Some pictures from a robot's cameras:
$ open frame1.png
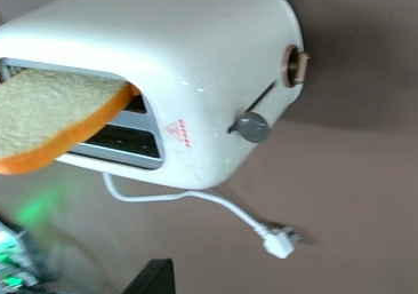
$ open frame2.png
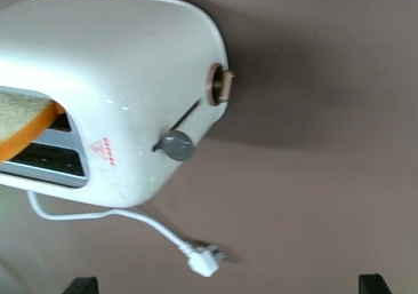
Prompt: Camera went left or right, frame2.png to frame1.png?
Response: left

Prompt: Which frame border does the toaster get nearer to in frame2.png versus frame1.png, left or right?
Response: left

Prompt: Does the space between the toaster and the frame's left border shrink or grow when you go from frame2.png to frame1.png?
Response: grow

